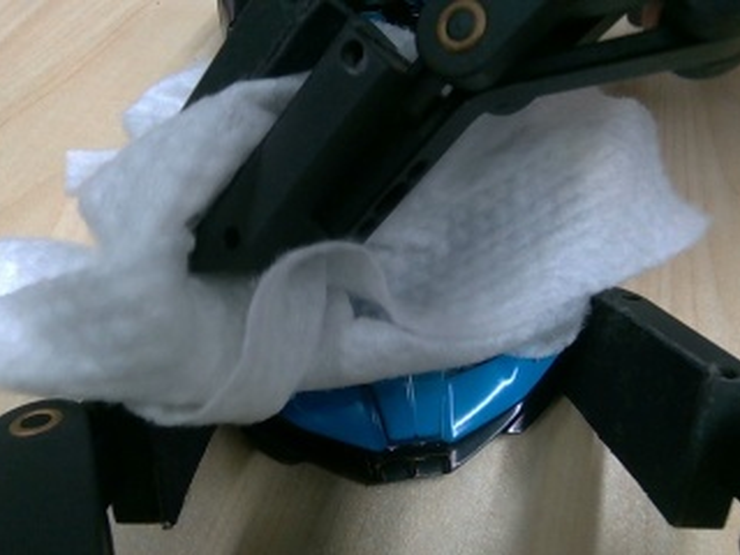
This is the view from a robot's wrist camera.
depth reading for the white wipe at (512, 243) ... 8 centimeters.
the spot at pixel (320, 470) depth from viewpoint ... 9 centimeters.
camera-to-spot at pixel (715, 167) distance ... 14 centimeters.
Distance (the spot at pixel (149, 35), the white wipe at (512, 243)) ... 14 centimeters.
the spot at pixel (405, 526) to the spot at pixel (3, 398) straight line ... 8 centimeters.
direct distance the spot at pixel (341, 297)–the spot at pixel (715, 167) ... 12 centimeters.
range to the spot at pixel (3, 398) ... 10 centimeters.
